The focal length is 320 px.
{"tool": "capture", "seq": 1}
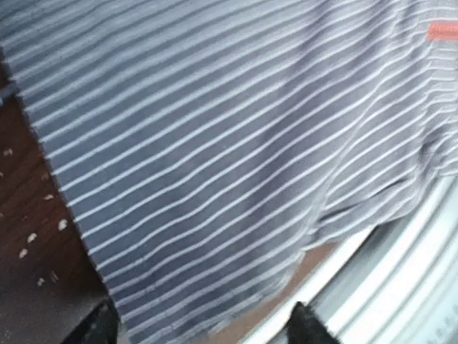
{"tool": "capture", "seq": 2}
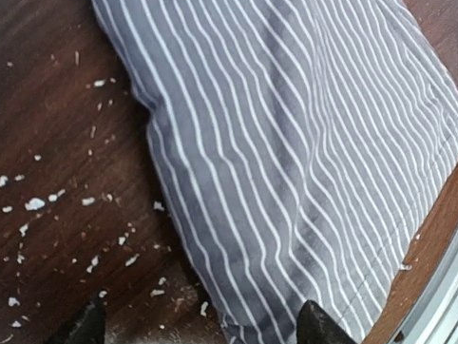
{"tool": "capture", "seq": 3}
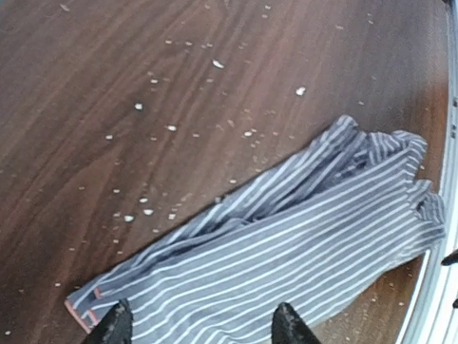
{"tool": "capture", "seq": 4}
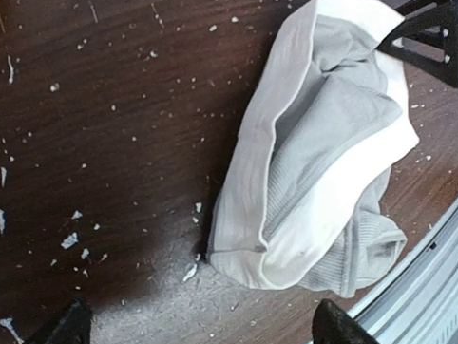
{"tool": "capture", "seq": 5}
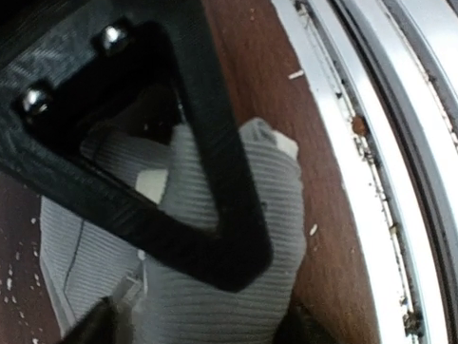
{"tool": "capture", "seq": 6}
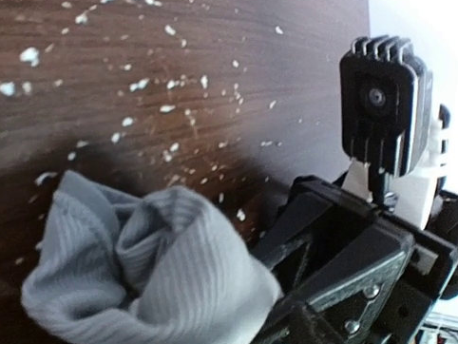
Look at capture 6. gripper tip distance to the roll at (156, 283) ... 4 centimeters
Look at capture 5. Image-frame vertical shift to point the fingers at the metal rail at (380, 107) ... up
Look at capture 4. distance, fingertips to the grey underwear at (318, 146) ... 12 centimeters
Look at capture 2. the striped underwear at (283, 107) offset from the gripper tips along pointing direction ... 6 centimeters
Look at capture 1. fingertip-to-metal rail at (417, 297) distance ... 16 centimeters
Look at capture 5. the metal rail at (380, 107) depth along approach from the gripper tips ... 5 centimeters
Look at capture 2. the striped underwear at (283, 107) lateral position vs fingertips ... right: 3 centimeters
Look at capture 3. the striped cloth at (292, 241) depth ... 19 centimeters
